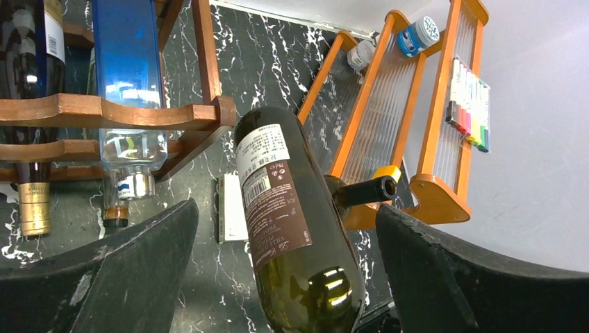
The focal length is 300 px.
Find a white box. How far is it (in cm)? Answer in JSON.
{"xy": [232, 215], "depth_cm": 50.2}
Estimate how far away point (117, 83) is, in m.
0.29
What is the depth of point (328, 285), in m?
0.19
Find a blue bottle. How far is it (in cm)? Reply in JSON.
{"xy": [133, 148], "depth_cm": 29.1}
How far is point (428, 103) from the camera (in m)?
0.83
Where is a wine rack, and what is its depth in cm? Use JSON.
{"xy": [64, 110], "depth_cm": 20.9}
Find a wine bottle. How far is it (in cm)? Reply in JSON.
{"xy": [310, 281], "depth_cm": 18.9}
